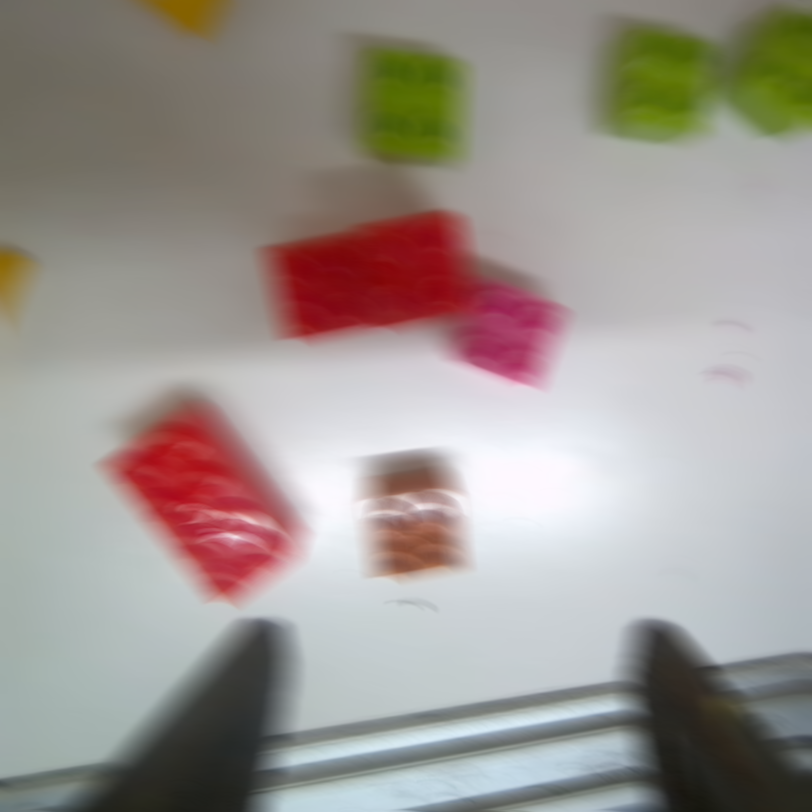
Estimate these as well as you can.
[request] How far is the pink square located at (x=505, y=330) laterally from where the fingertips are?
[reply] right by 1.7 cm
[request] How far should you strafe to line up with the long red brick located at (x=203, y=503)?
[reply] left by 9.0 cm
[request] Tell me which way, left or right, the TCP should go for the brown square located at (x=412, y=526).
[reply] left
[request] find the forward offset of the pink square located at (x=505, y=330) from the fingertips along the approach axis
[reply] ~11.0 cm
